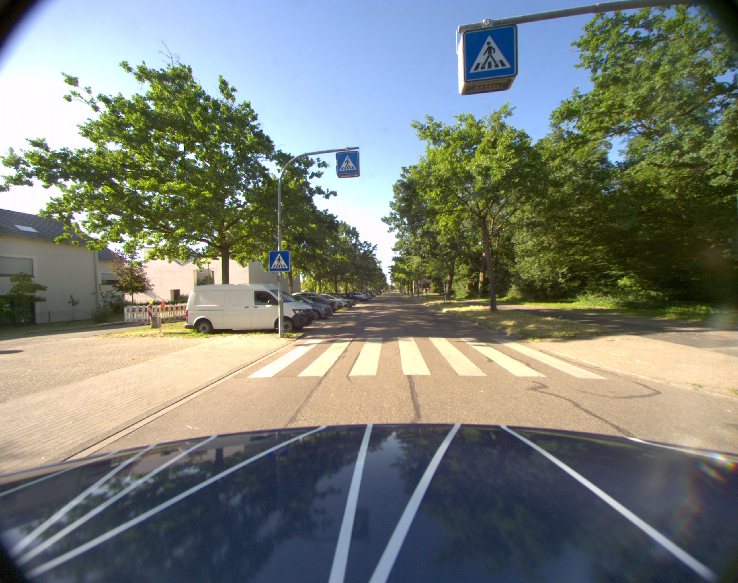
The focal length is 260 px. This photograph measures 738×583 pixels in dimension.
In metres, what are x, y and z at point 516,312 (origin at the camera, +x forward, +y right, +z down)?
(16.03, 9.06, 1.12)

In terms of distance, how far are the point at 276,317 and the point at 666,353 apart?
37.9 ft

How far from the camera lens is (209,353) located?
25.4 ft

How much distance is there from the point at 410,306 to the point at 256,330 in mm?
18974

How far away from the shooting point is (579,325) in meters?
10.5

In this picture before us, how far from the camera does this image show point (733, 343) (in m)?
6.68

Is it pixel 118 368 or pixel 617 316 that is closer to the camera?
pixel 118 368

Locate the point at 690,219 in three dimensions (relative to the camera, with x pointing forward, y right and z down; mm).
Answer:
(11196, 13837, -3255)

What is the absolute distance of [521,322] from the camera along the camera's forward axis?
37.5 feet

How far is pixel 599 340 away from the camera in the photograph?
25.8ft

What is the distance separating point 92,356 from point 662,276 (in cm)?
2325

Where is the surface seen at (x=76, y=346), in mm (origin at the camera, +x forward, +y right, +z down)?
(9356, -10616, 1879)

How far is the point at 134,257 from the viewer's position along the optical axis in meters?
28.8

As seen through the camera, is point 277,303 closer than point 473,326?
Yes

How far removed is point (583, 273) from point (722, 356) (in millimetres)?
28062

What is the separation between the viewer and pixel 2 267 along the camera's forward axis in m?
19.2

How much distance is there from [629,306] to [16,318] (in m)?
39.3

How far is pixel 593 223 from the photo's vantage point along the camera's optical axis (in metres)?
14.1

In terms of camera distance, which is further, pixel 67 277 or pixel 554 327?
pixel 67 277

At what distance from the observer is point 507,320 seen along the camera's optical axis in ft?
39.7

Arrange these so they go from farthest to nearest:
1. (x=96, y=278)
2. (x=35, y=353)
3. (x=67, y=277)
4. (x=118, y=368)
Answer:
(x=96, y=278), (x=67, y=277), (x=35, y=353), (x=118, y=368)

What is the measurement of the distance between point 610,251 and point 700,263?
3.92m

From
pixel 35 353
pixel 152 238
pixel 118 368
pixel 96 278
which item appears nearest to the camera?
pixel 118 368
